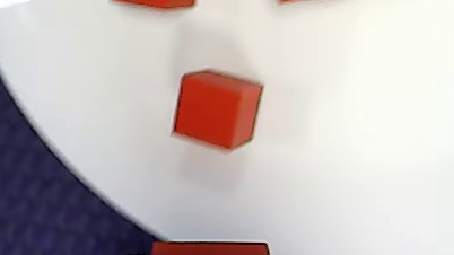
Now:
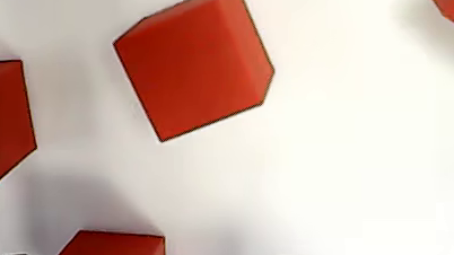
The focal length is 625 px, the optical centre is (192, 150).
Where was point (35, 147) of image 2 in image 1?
[193, 5]
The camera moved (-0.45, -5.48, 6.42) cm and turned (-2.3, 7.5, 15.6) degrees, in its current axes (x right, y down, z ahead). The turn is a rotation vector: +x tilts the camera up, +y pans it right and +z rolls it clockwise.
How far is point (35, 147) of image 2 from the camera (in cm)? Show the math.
In image 1: (193, 5)
Lens distortion: small
Without the rotation = (193, 5) rotated by (2.3, -7.5, -15.6) degrees = (68, -7)
Parallax in y = -7 - 147 = -154 px
Pixels from centre = -7 - 150 = -157 px
Depth = (focal length * move down - pixels from centre * move ahead) / parallax = (625 * (-5.48) - (-157) * 6.42) / (-154) = (-3425 - (-1007.94)) / (-154) = -2417.06 / (-154) = 15.7 cm
